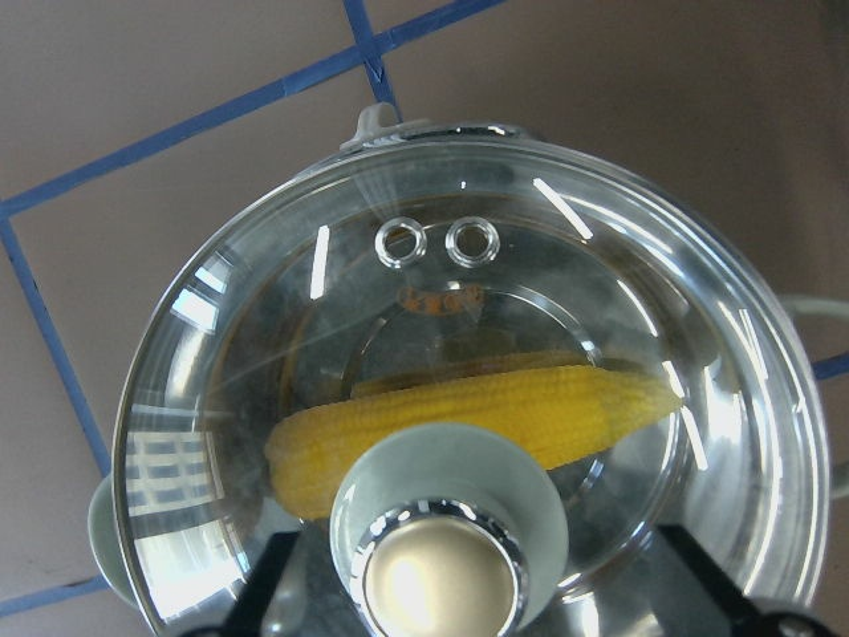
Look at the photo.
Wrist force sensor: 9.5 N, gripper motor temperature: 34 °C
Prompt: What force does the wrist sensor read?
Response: 9.5 N

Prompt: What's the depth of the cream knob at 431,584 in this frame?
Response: 5.8 inches.

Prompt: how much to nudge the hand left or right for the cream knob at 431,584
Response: 0.4 inches to the left.

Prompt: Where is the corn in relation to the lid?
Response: Under the lid.

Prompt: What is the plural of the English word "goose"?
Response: The plural of "goose" is "geese".

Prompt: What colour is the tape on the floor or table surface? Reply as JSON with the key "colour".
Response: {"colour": "blue"}

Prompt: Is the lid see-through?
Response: Yes, it is.

